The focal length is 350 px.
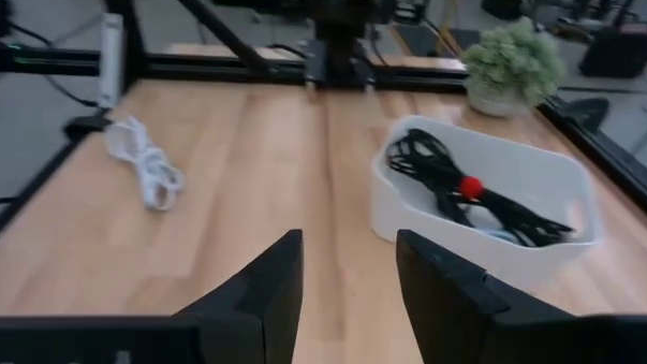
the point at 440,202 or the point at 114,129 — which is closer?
the point at 440,202

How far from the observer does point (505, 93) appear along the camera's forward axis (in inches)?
21.27

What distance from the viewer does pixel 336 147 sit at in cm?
49.7

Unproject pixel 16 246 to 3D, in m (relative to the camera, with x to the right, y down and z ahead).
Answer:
(-0.295, 0.062, 0.329)

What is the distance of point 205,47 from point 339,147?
1.334 ft

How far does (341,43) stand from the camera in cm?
60.9

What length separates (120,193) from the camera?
0.39 m

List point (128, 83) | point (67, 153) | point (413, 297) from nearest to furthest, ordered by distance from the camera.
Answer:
point (413, 297)
point (67, 153)
point (128, 83)

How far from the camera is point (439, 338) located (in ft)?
0.25

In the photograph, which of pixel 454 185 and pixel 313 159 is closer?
pixel 454 185

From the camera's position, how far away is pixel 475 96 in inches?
22.83

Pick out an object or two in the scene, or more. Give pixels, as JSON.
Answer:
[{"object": "red band", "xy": [471, 188]}, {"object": "white cable", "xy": [143, 163]}]

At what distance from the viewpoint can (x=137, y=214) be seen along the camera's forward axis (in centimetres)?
37.3

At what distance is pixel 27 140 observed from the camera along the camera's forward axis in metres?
0.48

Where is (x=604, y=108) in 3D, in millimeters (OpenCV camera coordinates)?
(477, -124, 587)

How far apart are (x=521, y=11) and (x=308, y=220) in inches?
157.93

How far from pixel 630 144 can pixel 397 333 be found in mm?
2693

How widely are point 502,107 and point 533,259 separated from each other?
34.3 cm
